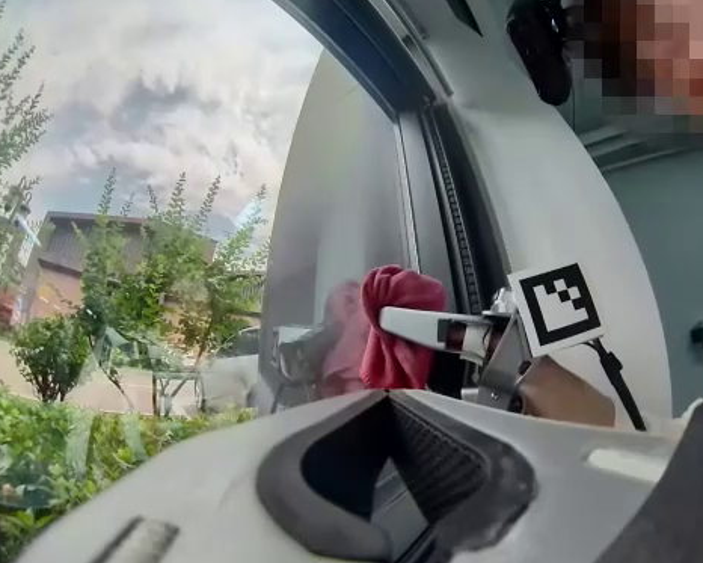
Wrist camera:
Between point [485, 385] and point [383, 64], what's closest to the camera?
point [485, 385]
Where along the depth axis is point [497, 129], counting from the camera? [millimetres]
375
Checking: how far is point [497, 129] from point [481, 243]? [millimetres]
295
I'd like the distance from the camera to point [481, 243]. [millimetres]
328
